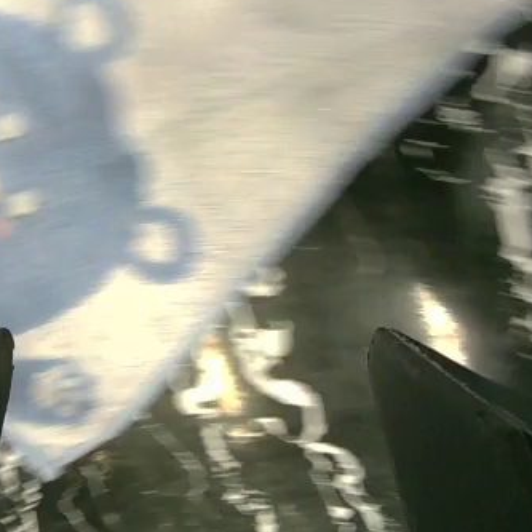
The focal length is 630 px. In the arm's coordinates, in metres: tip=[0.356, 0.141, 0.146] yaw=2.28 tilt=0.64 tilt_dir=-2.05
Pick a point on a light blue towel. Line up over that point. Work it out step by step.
Light blue towel: at (103, 90)
Spot straight below the gripper: (276, 225)
Error right in the picture ≈ -0.077 m
Error up in the picture ≈ 0.058 m
Picture right, in the arm's axes = (cos(yaw), sin(yaw)) = (cos(2.28), sin(2.28)) = (-0.651, 0.759)
Picture up, in the arm's axes = (-sin(yaw), cos(yaw)) = (-0.759, -0.651)
Move = error right * picture right + error up * picture up = -0.077 * (-0.651, 0.759) + 0.058 * (-0.759, -0.651) = (0.006, -0.096) m
Target = tip + move = (0.356, 0.141) + (0.006, -0.096) = (0.362, 0.045) m
Distance to move = sqrt(0.006^2 + (-0.096)^2) = 0.096 m
Lined up before the move (within 0.02 m)? 0.096 >= 0.02, so no
